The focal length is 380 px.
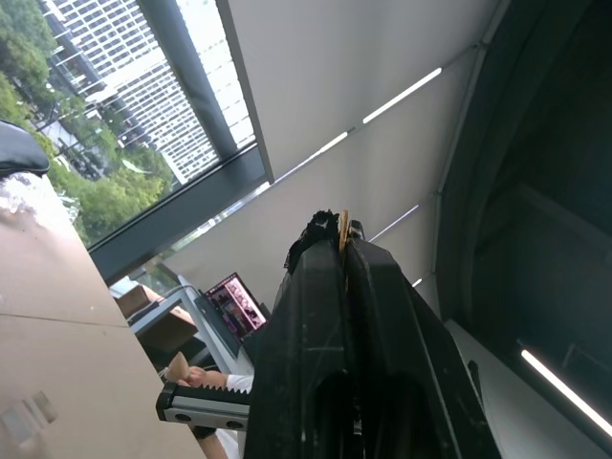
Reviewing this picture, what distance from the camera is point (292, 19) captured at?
1022 mm

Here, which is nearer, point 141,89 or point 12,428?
point 12,428

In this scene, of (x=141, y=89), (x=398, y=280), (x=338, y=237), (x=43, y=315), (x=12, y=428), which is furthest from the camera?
(x=141, y=89)

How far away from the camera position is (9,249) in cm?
47.1

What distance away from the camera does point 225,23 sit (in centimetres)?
93.6

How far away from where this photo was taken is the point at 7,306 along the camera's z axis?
394 millimetres

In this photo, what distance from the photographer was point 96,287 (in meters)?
0.67

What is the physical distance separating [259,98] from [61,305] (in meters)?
0.86

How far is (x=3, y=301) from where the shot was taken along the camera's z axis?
0.40m

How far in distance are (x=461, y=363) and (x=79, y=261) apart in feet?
2.47

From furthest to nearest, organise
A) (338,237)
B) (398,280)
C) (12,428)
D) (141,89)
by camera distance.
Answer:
(141,89), (12,428), (338,237), (398,280)

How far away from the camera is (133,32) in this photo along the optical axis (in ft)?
4.39

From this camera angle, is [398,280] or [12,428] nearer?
[398,280]

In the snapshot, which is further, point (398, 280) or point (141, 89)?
point (141, 89)

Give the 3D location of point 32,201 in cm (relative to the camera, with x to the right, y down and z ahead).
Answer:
(-41.7, -4.5, 56.5)

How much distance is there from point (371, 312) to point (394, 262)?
0.050 ft

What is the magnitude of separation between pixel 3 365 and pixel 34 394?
0.127 feet

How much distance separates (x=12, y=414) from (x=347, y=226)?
0.36 metres

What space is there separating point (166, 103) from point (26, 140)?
1.01 m

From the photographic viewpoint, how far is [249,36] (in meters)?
0.98

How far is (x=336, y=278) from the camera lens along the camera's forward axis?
0.07m

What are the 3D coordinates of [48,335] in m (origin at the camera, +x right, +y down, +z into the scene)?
(-0.301, 0.121, 0.432)

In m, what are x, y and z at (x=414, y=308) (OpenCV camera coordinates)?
(0.019, 0.014, 0.068)
